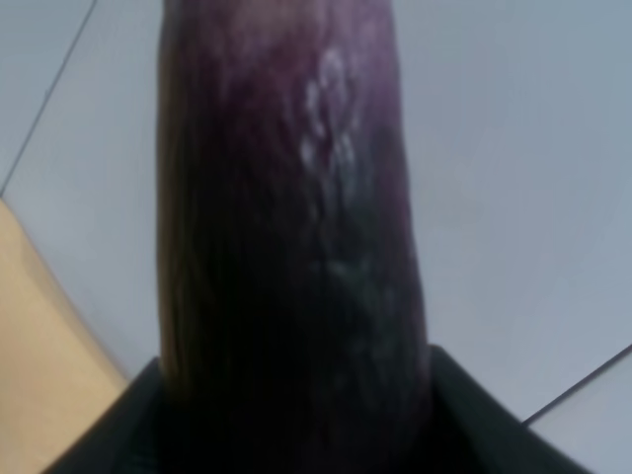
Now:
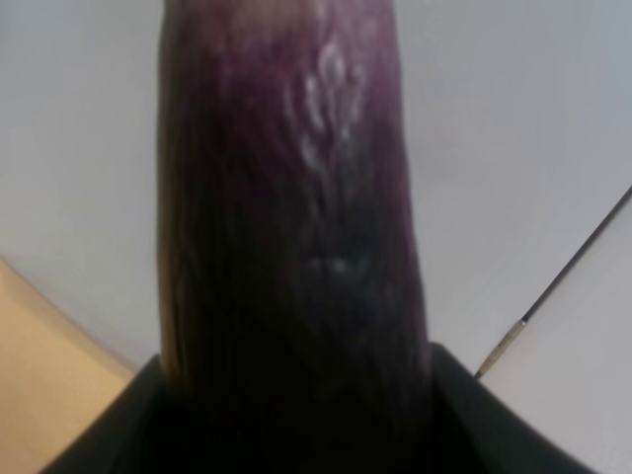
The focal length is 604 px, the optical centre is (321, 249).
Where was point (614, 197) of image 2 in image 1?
out of view
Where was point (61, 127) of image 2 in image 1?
[129, 130]
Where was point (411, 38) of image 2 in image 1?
[485, 136]
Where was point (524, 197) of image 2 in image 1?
[555, 308]
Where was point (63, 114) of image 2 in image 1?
[135, 118]
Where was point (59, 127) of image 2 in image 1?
[127, 129]
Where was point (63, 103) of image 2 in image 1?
[138, 108]
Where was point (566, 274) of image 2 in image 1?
[576, 391]
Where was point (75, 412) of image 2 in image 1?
[59, 403]
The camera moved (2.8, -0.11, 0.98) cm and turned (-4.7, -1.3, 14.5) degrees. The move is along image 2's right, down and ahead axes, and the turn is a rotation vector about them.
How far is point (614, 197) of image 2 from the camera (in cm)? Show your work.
Same point in image 1: out of view, so can't triangulate
Depth by eye ≈ 29.4 cm
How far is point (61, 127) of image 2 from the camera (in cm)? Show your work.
Same point in image 1: (129, 130)
Lens distortion: small
Corrected for the turn = (129, 130) rotated by (4.7, 1.3, -14.5) degrees = (111, 130)
Shift in x = 111 - 61 = 50 px
Pixels from centre = 111 - 321 = -210 px
Depth = (focal length · move right - pixels from centre · move ahead) / shift = (604 · 2.8 - (-210) · 0.98) / 50 = (1691.2 - (-205.8)) / 50 = 1897 / 50 = 37.9 cm
